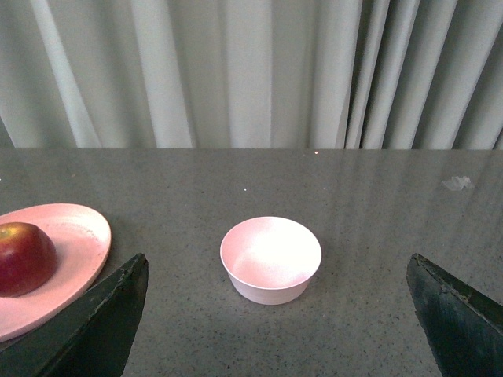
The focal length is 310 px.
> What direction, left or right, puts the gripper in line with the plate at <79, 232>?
To grasp the plate at <79, 232>, the jaws have to slide left.
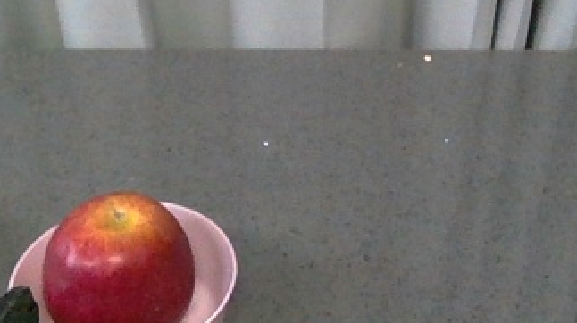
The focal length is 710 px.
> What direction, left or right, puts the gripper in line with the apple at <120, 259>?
To grasp the apple at <120, 259>, the jaws have to slide left.
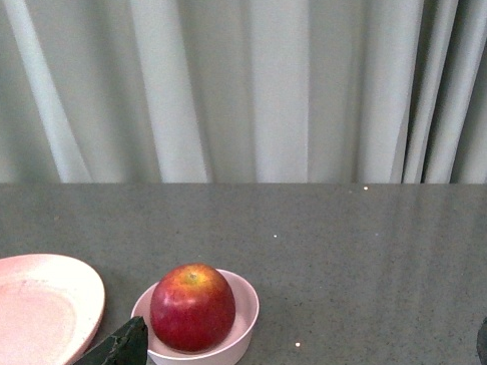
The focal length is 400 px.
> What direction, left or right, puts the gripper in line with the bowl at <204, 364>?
To grasp the bowl at <204, 364>, the jaws have to slide left.
